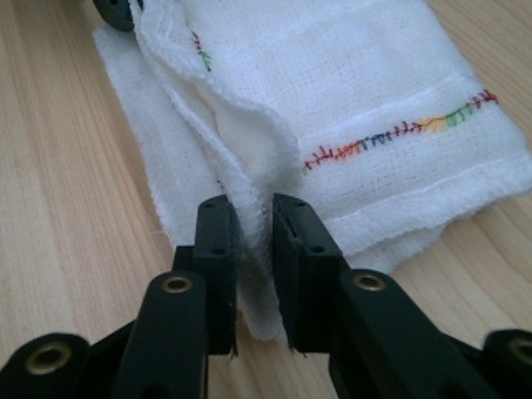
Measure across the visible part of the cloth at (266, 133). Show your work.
True span ≈ 11.8 cm
Edges: (154, 199), (443, 31)
Apparent span = √((443 - 154)² + (199 - 31)²) = 334 px
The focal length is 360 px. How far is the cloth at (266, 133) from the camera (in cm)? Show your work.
Depth = focal length · true span / apparent span = 360 · 11.8 / 334 = 12.7 cm
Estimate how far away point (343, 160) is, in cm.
11.7
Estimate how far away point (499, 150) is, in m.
0.113
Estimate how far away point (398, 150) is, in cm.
11.5
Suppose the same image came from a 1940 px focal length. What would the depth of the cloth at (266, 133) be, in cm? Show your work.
Depth = focal length · true span / apparent span = 1940 · 11.8 / 334 = 68.5 cm
